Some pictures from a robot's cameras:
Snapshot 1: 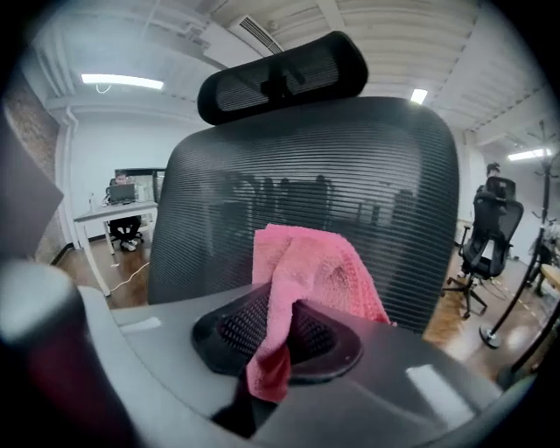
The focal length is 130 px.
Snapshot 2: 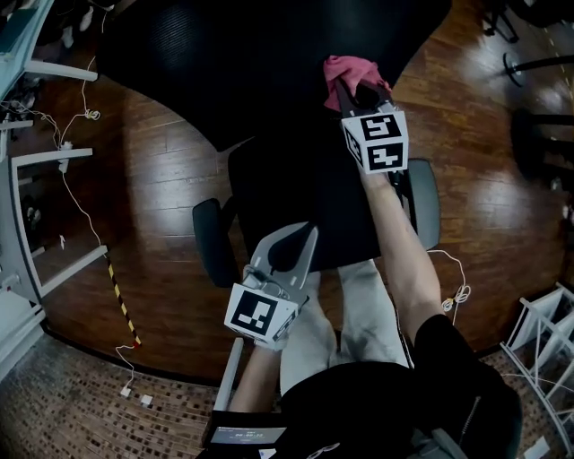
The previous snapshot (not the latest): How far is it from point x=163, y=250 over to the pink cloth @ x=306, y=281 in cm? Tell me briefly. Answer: Just about 27.2 centimeters.
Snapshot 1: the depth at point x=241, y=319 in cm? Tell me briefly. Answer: Somewhere near 6.6 centimeters.
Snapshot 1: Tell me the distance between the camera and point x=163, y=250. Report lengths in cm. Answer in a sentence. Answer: I'd estimate 20.2 centimeters.
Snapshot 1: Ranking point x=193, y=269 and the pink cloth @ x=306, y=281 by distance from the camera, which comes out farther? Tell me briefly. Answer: Farther: point x=193, y=269
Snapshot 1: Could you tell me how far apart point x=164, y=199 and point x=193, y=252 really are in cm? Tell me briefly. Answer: Approximately 16.3 centimeters.
